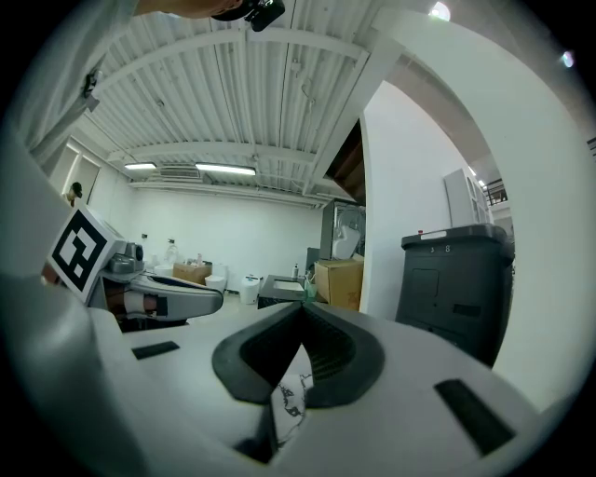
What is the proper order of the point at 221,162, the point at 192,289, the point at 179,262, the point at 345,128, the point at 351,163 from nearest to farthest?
the point at 192,289
the point at 345,128
the point at 351,163
the point at 221,162
the point at 179,262

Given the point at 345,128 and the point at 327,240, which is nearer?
the point at 345,128

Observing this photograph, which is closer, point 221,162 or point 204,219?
point 221,162

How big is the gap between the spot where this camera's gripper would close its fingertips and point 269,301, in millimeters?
926

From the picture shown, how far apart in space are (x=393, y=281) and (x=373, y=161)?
0.92 metres

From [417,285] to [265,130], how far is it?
247.3 centimetres

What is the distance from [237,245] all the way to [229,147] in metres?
2.18

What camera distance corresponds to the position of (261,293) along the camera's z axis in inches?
37.59

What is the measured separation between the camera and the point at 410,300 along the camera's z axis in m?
0.58

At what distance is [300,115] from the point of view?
1527 millimetres

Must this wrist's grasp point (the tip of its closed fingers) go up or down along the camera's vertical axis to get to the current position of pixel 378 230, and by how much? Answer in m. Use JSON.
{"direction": "up", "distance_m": 0.072}

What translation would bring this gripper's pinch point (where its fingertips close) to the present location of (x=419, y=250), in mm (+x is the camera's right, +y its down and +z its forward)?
(610, 33, 489)

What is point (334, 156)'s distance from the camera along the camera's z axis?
1.90m

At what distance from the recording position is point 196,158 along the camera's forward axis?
8.039 feet

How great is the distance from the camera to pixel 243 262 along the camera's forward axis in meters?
3.24

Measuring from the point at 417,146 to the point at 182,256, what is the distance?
16.326ft

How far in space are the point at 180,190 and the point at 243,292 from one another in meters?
3.33

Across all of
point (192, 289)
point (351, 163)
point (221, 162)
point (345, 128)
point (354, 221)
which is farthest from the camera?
point (221, 162)

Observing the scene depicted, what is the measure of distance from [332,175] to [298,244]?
1853mm

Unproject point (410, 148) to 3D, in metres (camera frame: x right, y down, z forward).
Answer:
(1.123, -0.878, 1.111)

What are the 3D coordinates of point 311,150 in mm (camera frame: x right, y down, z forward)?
(165, -1401, 2176)

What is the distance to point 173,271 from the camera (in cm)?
224.7

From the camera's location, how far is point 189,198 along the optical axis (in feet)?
10.53

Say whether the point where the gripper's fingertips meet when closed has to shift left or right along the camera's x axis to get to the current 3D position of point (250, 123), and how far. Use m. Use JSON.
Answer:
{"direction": "left", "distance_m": 0.635}

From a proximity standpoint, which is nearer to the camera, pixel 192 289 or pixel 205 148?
pixel 192 289

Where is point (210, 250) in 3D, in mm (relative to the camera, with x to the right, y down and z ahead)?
(-2255, 417, 3135)

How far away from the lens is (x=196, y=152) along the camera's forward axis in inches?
77.33
